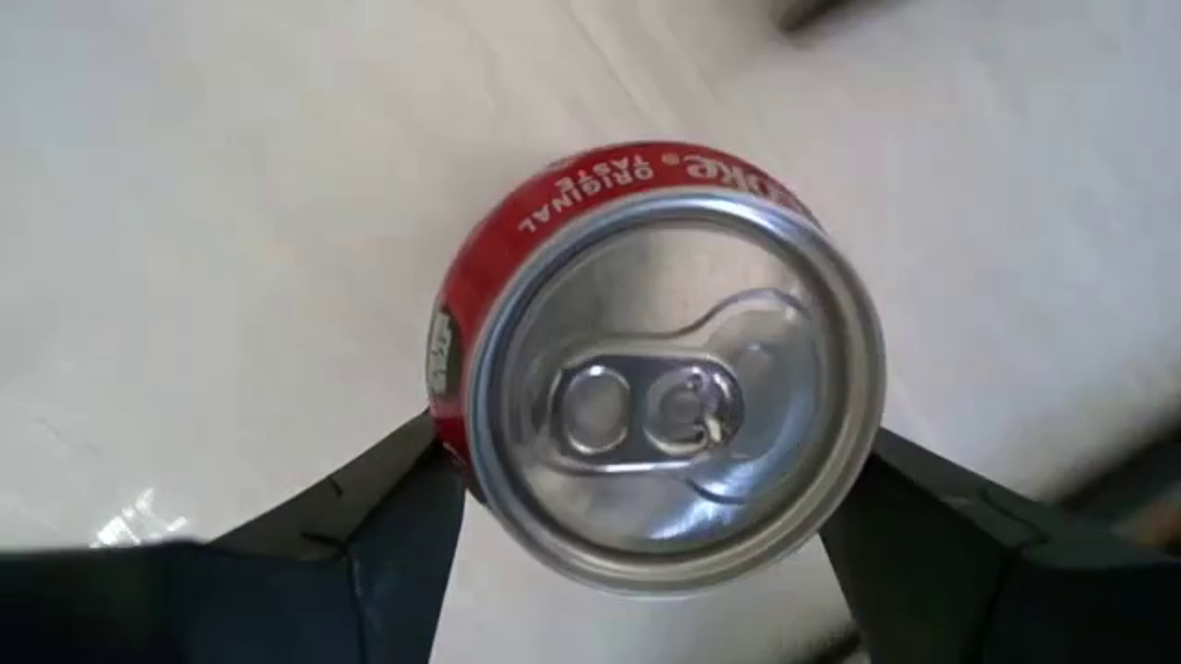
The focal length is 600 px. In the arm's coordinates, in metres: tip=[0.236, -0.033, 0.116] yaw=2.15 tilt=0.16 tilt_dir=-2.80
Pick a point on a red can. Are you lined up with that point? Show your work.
Red can: pixel (657, 360)
Spot straight below the gripper: (645, 433)
Error right in the picture ≈ -0.003 m
Error up in the picture ≈ 0.022 m
Picture right, in the arm's axes = (cos(yaw), sin(yaw)) = (cos(2.15), sin(2.15)) = (-0.547, 0.837)
Picture up, in the arm's axes = (-sin(yaw), cos(yaw)) = (-0.837, -0.547)
Move = error right * picture right + error up * picture up = -0.003 * (-0.547, 0.837) + 0.022 * (-0.837, -0.547) = (-0.017, -0.015) m
Goal = tip + move = (0.236, -0.033) + (-0.017, -0.015) = (0.219, -0.048) m
Distance to move = sqrt((-0.017)^2 + (-0.015)^2) = 0.023 m
Lined up (within 0.02 m)? 0.023 >= 0.02, so no
